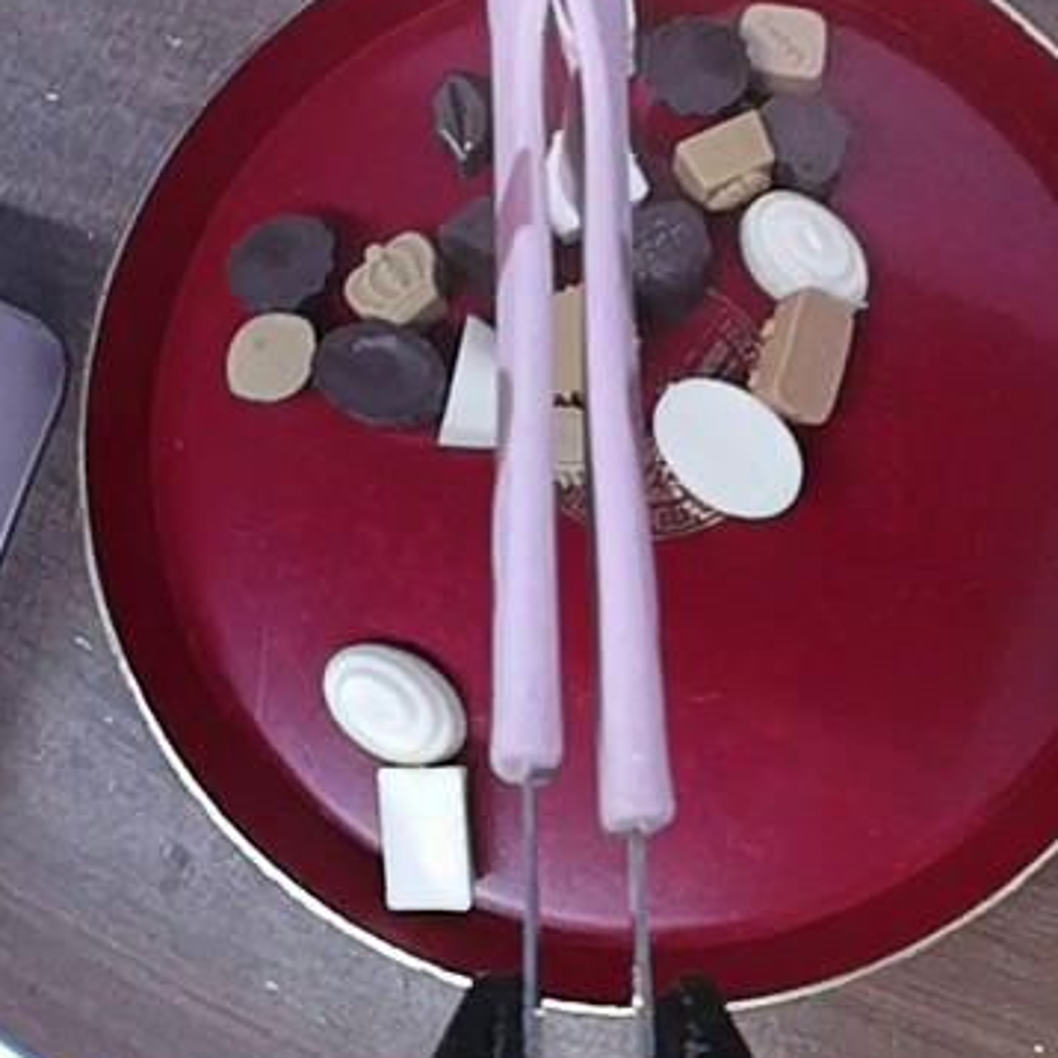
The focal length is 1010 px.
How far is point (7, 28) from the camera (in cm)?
30.3
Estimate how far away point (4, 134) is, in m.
0.295
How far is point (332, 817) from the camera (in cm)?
25.0
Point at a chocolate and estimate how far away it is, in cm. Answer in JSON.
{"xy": [379, 373], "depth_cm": 24.8}
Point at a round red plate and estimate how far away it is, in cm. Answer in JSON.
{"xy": [920, 663], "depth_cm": 24.4}
